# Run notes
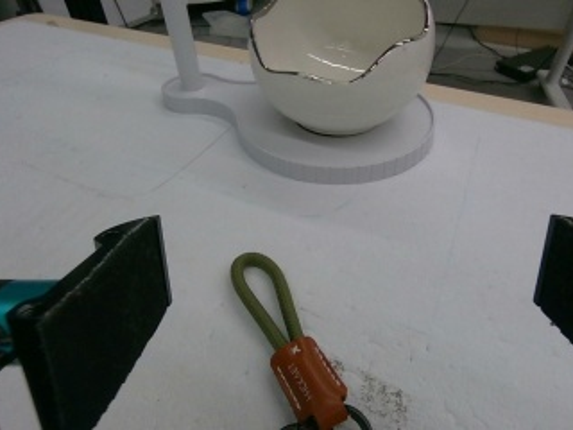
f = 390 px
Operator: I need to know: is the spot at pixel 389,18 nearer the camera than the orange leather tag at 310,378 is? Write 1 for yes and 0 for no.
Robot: 0
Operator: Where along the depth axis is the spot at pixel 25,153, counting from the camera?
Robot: Approximately 0.327 m.
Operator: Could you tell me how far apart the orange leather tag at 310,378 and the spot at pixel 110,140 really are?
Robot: Approximately 0.270 m.
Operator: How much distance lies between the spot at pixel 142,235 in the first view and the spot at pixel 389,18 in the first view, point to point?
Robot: Approximately 0.281 m.
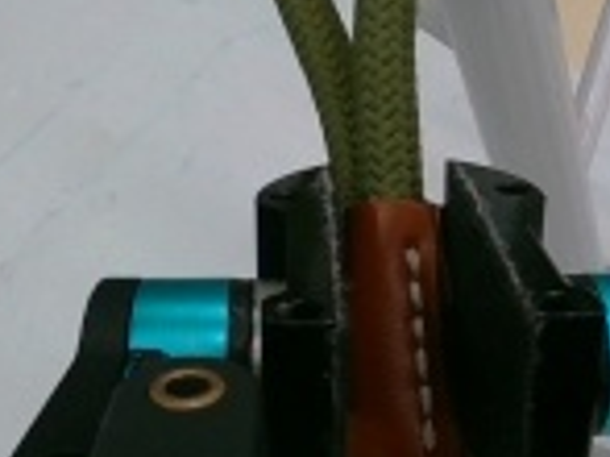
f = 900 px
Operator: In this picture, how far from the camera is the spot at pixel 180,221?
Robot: Approximately 0.357 m.
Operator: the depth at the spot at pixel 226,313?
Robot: Approximately 0.087 m.
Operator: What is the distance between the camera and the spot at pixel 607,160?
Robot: Approximately 0.308 m.
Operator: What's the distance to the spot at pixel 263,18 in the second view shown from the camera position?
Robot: Approximately 0.413 m.
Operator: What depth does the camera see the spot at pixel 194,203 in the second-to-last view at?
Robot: Approximately 0.272 m.
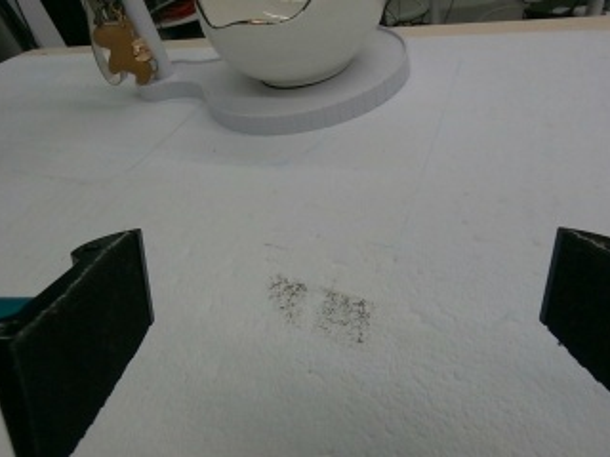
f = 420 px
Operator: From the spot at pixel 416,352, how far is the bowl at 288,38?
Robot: Approximately 0.204 m.
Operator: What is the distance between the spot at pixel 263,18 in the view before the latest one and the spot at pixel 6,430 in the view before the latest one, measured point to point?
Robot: Approximately 0.210 m.
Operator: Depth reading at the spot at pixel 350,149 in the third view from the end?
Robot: Approximately 0.289 m.
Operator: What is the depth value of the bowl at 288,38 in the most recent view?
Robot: Approximately 0.262 m.
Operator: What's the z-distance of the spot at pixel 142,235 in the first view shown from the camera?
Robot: Approximately 0.083 m.
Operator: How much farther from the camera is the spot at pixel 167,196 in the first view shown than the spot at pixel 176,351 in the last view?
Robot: 0.100 m.
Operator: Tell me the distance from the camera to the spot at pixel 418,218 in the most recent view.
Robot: Approximately 0.209 m.
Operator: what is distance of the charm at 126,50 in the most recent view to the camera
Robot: Approximately 0.357 m.
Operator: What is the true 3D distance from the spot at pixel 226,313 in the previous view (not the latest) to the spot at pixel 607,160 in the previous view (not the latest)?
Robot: Approximately 0.250 m.
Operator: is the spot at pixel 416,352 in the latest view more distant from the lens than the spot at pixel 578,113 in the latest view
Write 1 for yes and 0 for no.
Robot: 0
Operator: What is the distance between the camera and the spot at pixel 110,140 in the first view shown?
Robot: Approximately 0.336 m.
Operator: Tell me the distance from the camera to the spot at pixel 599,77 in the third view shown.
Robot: Approximately 0.268 m.
